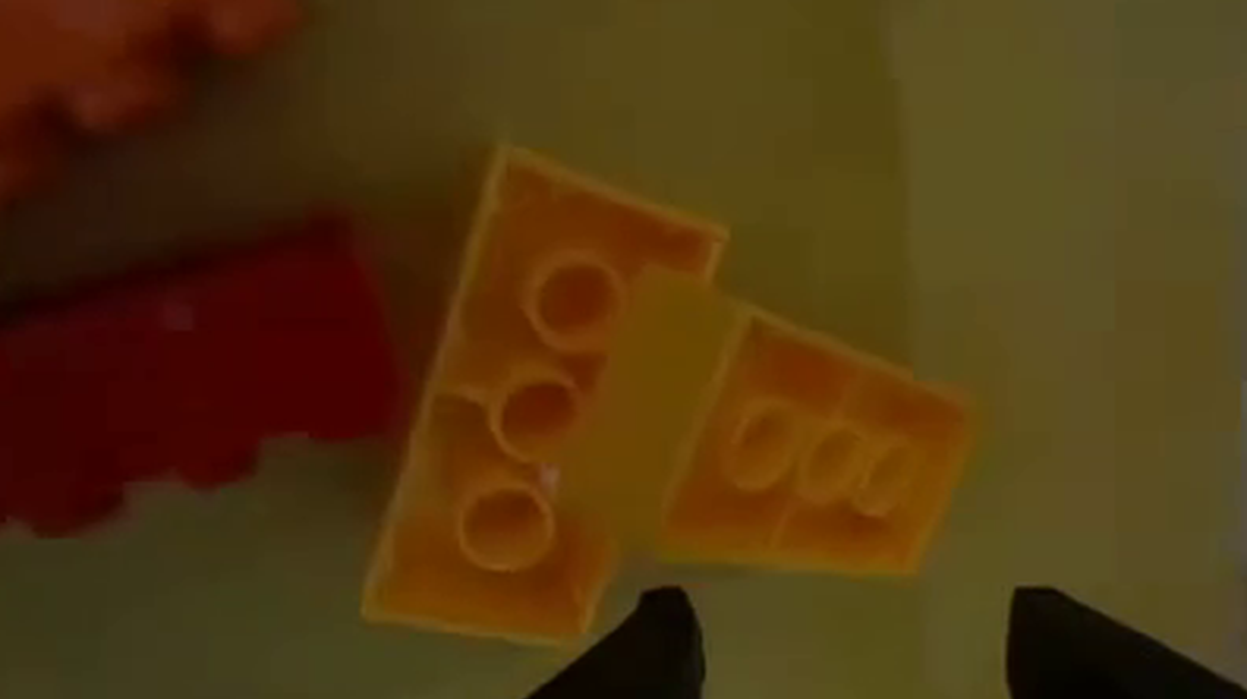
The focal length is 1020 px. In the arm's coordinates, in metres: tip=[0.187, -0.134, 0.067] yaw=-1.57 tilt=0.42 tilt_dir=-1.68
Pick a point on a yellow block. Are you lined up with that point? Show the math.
Yellow block: pixel (766, 454)
Where the gripper would land: (747, 512)
Gap right in the image ~ 0.003 m
Gap up in the image ~ 0.008 m
Image right, in the arm's axes = (cos(yaw), sin(yaw)) = (cos(-1.57), sin(-1.57)) = (0.001, -1.000)
Image up, in the arm's axes = (-sin(yaw), cos(yaw)) = (1.000, 0.001)
Move = gap right * image right + gap up * image up = 0.003 * (0.001, -1.000) + 0.008 * (1.000, 0.001) = (0.008, -0.003) m
Goal = tip + move = (0.187, -0.134) + (0.008, -0.003) = (0.195, -0.137) m
Length of the move = sqrt(0.008**2 + (-0.003)**2) = 0.009 m
Lined up (within 0.02 m)? 0.009 < 0.02, so yes
